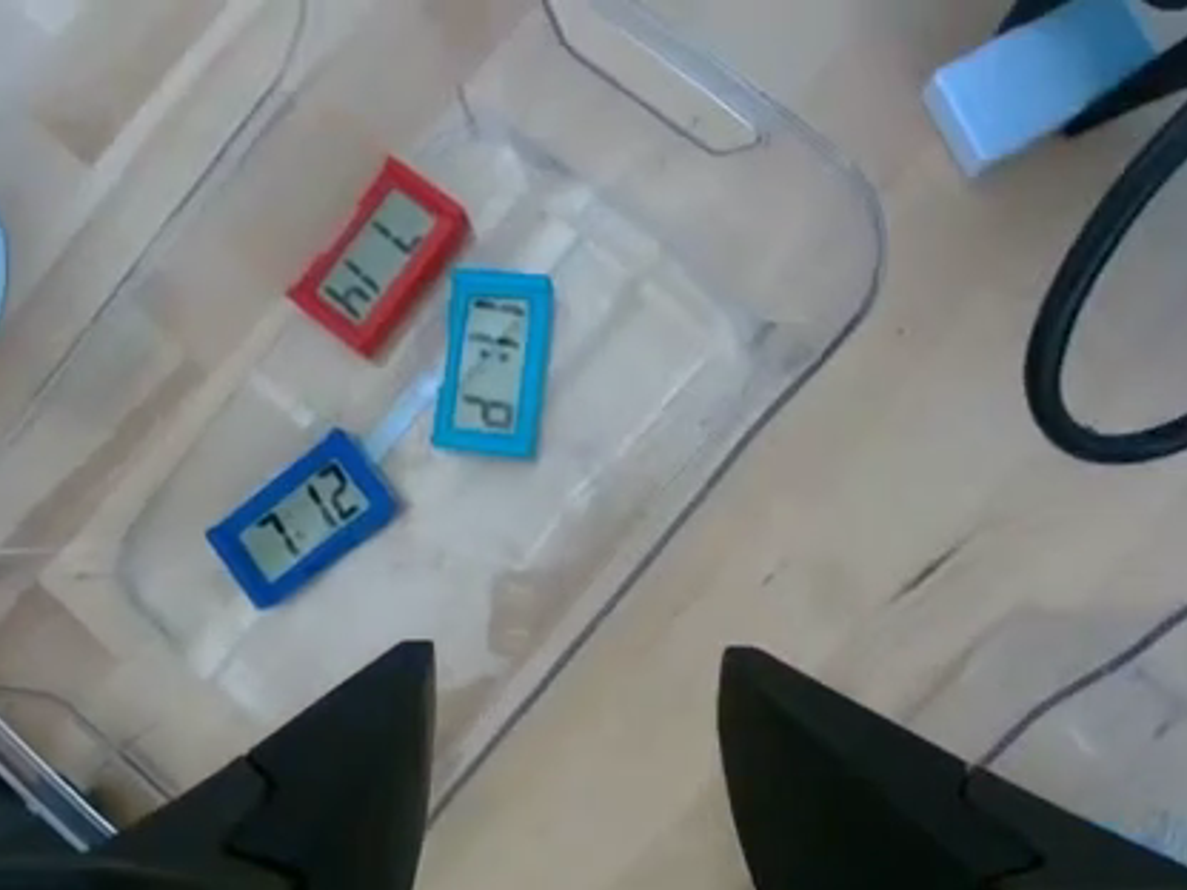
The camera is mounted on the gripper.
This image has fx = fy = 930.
How wide is the small display @ <380, 266> from the gripper's point of view, in cm? Reply in plain English.
=> Approximately 3.6 centimetres.
I'd like the real length of the small display @ <380, 266>, please. (in cm) Reply in plain English.
=> That's around 6.2 centimetres.
From the camera, how far is the small display @ <380, 266>, in cm? Reply in plain English.
=> About 32.6 centimetres.
